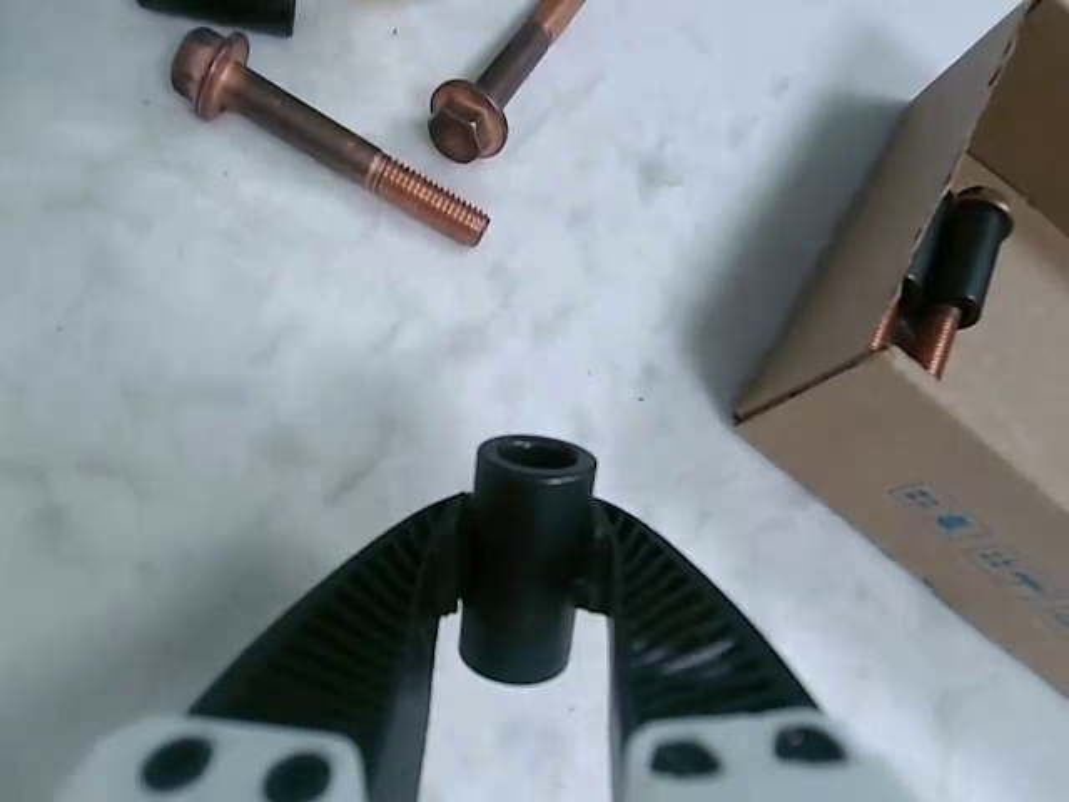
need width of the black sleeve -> 2.1 cm
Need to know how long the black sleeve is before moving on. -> 4.0 cm
